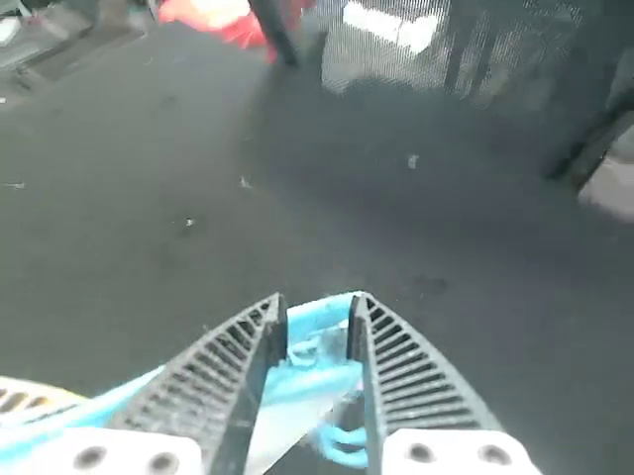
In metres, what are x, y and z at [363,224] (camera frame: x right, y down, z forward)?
(0.047, -0.008, 0.415)

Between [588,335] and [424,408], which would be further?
[588,335]

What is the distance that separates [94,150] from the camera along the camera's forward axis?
495 mm

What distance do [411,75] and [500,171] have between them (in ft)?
0.53

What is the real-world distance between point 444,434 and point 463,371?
0.28 metres

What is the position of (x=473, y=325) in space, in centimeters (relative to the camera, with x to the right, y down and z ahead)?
(12.7, 7.3, 35.5)

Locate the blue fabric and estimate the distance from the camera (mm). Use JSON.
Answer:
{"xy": [297, 385], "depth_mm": 141}

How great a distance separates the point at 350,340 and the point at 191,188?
0.36 m

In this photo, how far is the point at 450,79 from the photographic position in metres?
0.49

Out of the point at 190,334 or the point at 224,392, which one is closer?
the point at 224,392

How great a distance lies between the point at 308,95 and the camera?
1.711 ft

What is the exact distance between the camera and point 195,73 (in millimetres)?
560

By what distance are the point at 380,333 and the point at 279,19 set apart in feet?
1.56

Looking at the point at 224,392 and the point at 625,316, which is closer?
the point at 224,392

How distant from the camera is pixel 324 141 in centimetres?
47.9

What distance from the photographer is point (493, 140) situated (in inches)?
18.18

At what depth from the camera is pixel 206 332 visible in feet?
1.20

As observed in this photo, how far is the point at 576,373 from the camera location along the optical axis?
1.081 feet
